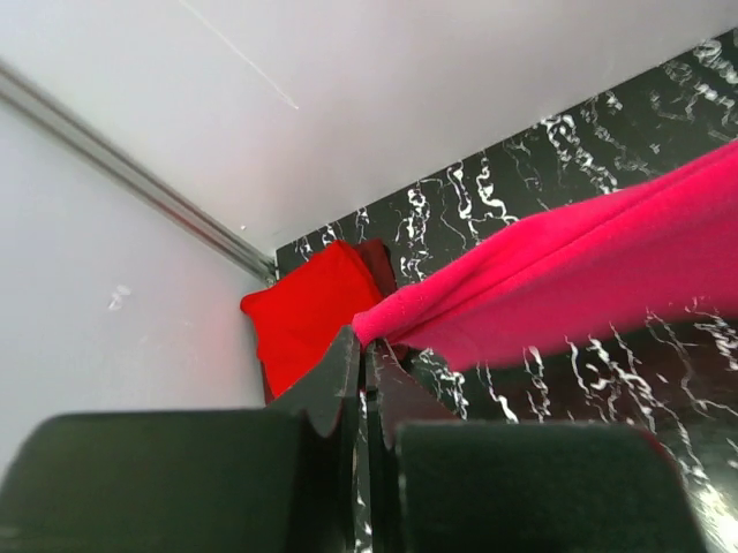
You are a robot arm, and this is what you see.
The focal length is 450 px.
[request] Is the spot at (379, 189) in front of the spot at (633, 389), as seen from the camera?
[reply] No
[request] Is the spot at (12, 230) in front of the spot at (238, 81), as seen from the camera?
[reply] Yes
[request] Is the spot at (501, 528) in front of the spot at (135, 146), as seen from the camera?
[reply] Yes
